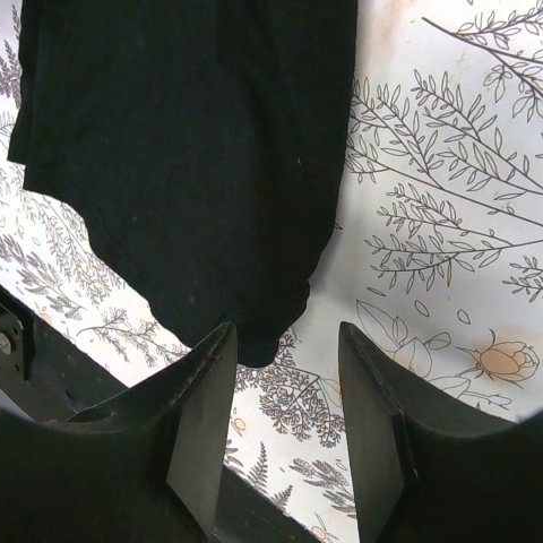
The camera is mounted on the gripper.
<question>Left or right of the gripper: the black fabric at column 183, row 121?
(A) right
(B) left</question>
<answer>B</answer>
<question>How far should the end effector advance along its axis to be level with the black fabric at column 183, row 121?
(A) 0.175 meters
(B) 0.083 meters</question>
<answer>B</answer>
